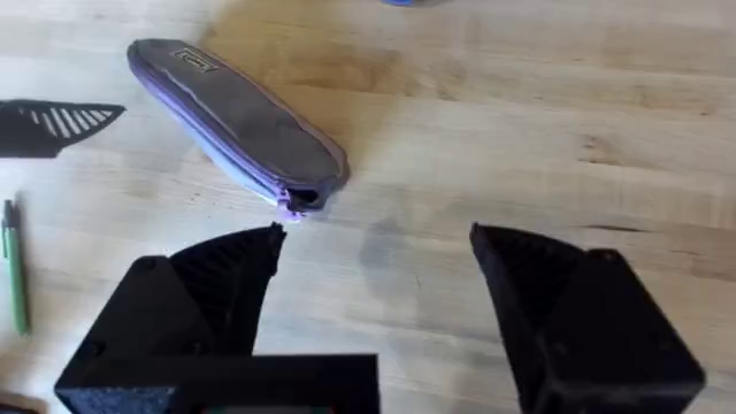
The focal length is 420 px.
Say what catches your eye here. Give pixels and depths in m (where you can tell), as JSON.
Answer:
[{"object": "bag", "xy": [230, 115], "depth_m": 0.349}, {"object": "pen", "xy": [14, 270]}]

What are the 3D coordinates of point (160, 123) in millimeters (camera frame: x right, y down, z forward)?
(-230, -84, 456)

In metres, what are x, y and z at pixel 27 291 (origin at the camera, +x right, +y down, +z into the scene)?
(-0.382, 0.100, 0.464)

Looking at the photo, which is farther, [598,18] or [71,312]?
[71,312]

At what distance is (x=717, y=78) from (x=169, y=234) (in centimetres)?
55.4

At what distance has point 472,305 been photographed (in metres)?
0.40

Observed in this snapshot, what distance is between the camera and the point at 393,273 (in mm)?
412

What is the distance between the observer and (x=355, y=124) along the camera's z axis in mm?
427

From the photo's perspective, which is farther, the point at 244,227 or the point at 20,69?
the point at 20,69

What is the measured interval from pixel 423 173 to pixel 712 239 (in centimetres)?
26.4

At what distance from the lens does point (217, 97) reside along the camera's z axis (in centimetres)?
35.3

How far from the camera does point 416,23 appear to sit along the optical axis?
42.6cm

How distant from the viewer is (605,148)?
1.294ft

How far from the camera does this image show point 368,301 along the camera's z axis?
41.4 centimetres

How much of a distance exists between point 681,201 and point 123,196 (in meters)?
0.56

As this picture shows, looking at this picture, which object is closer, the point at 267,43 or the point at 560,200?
the point at 560,200

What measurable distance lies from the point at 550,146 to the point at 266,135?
0.26m

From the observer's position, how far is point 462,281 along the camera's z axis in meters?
0.40
